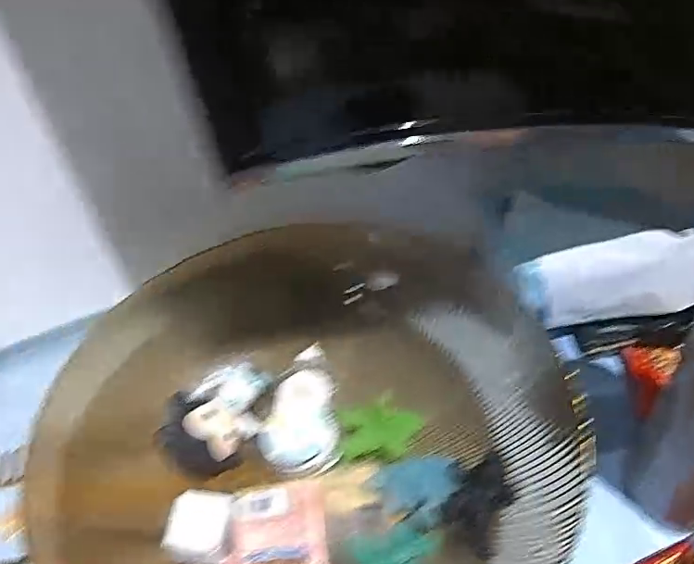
> Determine whether the spot at [435, 495] is positioned farther from the camera than the spot at [211, 233].
No
> Report the depth value at the spot at [635, 387].
32.5 centimeters.
> The spot at [119, 49]: more than 50 centimeters from the lens or not?
No
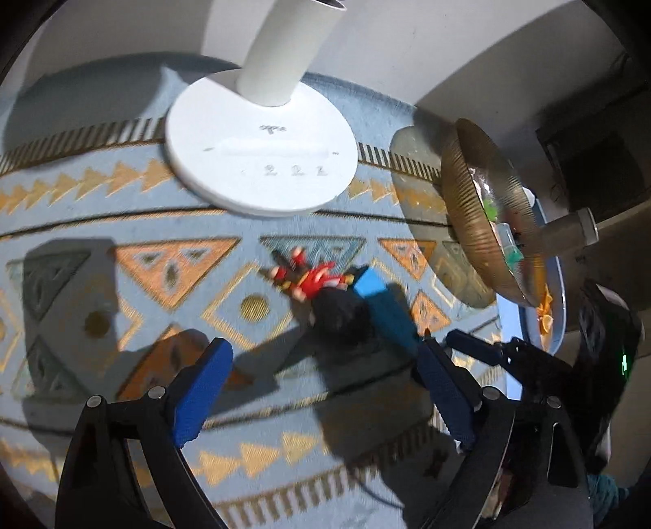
> Report the depth value at the spot at [363, 404].
16.2 centimeters.
> The spot at [130, 374]: more than 5 centimeters from the lens or not?
Yes
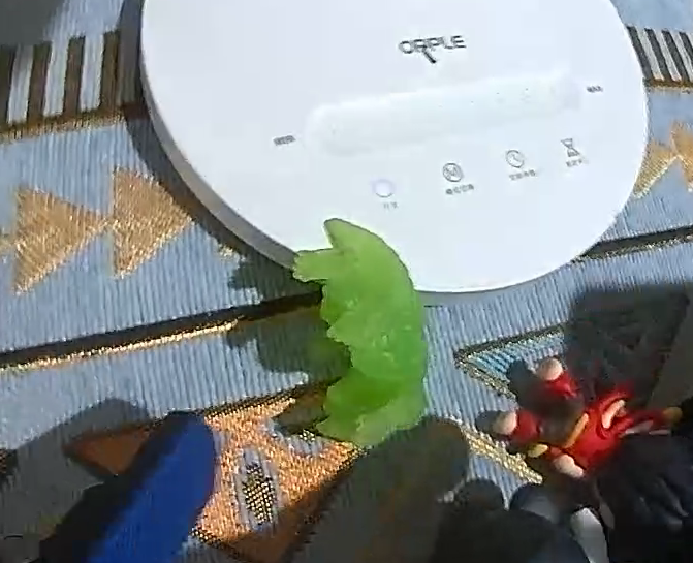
> Report the depth value at the spot at [164, 211].
15.5 centimeters.
> The spot at [171, 9]: more than 6 centimeters from the lens or not?
Yes
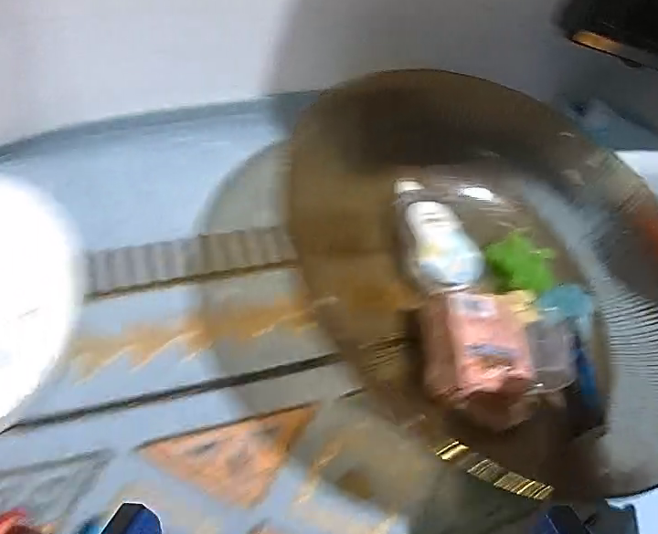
> Report the depth value at the spot at [219, 519].
21.9 centimeters.
> The spot at [270, 258]: more than 15 centimeters from the lens or not?
Yes
